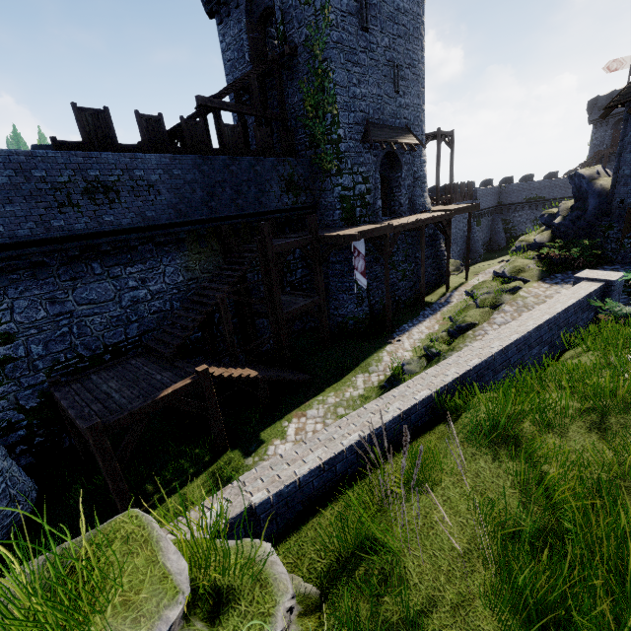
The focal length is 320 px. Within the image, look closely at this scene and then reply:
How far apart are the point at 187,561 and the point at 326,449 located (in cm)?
203

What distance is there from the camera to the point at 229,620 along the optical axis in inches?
92.3

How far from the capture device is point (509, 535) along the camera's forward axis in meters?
2.72

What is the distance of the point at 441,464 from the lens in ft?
12.2

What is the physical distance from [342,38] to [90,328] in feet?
59.4

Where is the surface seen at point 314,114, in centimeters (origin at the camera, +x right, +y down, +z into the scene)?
(-8, -1107, 1741)

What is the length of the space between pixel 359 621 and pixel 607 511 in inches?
95.2

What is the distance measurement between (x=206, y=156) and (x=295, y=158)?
6.72 m

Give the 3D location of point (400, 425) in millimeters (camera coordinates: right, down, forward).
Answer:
(1312, 1692, 4855)

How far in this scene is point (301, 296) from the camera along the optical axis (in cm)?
1702

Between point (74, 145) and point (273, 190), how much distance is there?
851 centimetres

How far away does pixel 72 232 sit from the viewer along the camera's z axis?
10.6 metres

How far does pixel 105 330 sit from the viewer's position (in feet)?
40.1

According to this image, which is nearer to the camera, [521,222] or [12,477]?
[12,477]

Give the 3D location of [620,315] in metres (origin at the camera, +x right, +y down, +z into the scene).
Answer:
(7.37, -0.01, 7.62)

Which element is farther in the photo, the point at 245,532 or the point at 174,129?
the point at 174,129

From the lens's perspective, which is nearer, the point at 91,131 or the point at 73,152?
the point at 73,152

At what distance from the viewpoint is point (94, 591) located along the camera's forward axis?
1.96 metres

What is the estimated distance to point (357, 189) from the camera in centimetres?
1877

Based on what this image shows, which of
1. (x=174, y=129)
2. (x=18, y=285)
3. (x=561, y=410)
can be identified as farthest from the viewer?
(x=174, y=129)

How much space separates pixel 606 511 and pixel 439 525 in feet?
5.44

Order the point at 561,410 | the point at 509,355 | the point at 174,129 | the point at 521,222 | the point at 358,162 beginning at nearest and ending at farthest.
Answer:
the point at 561,410
the point at 509,355
the point at 174,129
the point at 358,162
the point at 521,222

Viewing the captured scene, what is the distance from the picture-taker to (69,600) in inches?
81.3
